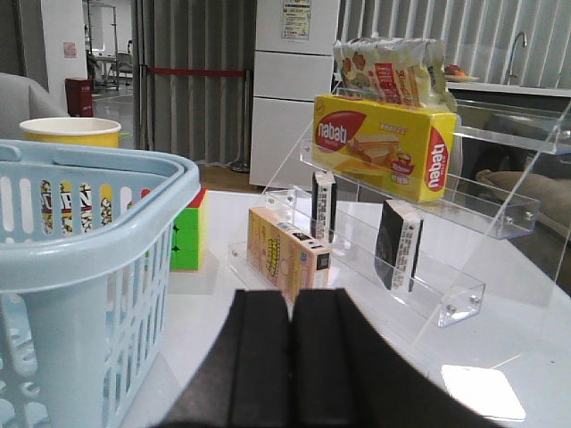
The point at [96, 336] nearer to the lens than the point at [236, 209]?
A: No
B: Yes
B
Relative to the camera, is the point at [557, 341] farther off than the small black tissue pack at [399, 245]?
A: No
B: Yes
B
Which is farther from the spot the photo was taken from, the point at [260, 284] or the point at [170, 172]?
A: the point at [170, 172]
B: the point at [260, 284]
B
